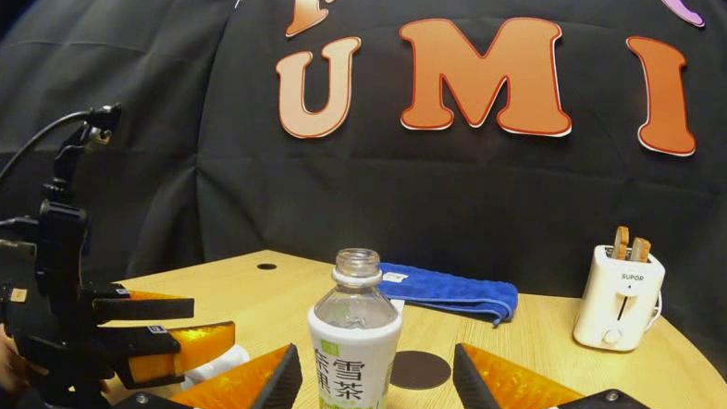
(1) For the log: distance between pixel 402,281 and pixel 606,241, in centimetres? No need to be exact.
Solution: 43 cm
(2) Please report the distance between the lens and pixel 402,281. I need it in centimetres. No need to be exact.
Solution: 57 cm
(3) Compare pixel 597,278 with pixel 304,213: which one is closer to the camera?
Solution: Pixel 597,278
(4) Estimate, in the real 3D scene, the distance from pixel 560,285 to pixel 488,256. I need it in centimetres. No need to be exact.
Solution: 18 cm
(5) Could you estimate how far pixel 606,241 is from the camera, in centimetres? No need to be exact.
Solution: 44 cm
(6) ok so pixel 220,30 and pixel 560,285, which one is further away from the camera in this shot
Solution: Pixel 220,30
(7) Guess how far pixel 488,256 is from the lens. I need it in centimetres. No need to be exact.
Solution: 58 cm
